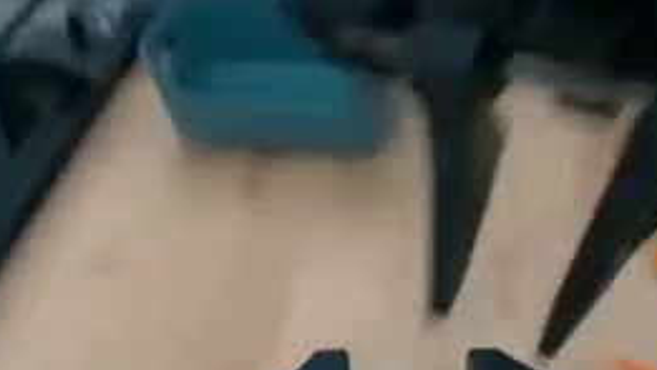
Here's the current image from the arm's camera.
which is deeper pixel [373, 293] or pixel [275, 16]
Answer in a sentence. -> Of pixel [373, 293] and pixel [275, 16], the one with the larger depth is pixel [275, 16].
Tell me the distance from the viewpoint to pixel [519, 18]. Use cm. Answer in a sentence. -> The distance between the lens and pixel [519, 18] is 24.2 centimeters.
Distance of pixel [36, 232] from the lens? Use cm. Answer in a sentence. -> From where the picture was taken, pixel [36, 232] is about 45.4 centimeters away.
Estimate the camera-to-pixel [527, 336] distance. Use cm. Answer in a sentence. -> Pixel [527, 336] lies at roughly 37.0 centimeters from the camera.
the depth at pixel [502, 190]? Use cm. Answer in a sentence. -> The distance between the lens and pixel [502, 190] is 45.0 centimeters.
